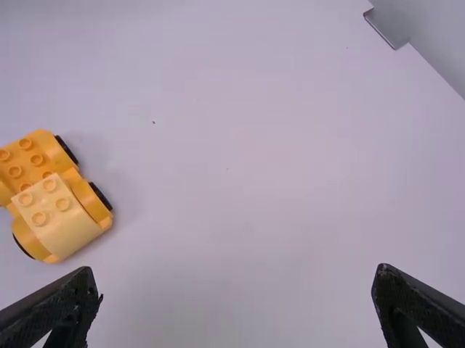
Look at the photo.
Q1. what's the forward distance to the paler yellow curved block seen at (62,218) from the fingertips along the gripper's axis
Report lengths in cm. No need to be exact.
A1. 8

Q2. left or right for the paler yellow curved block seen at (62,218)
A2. left

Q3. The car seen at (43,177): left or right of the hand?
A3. left

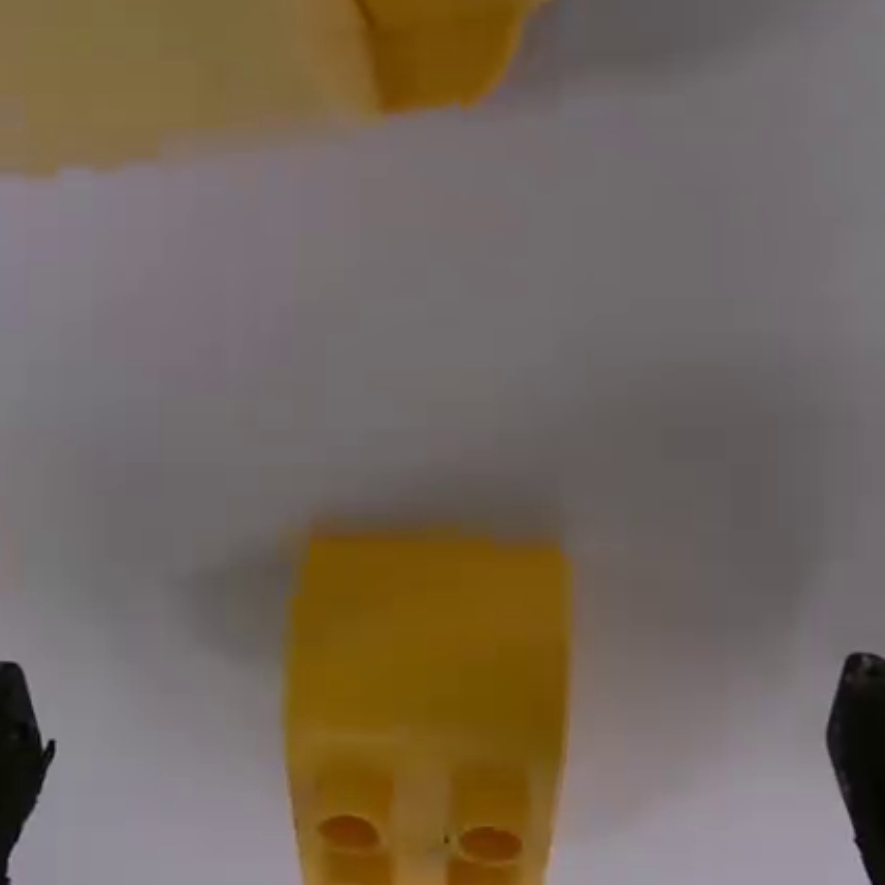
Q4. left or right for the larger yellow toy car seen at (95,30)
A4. left

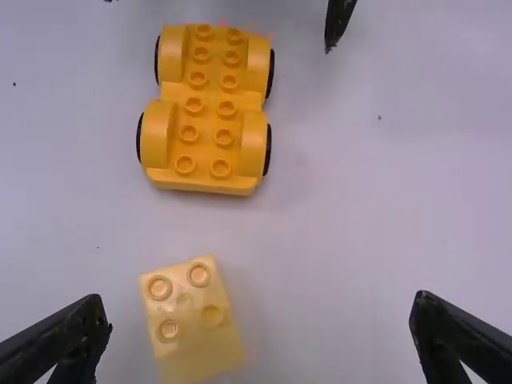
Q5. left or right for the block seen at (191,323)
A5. left

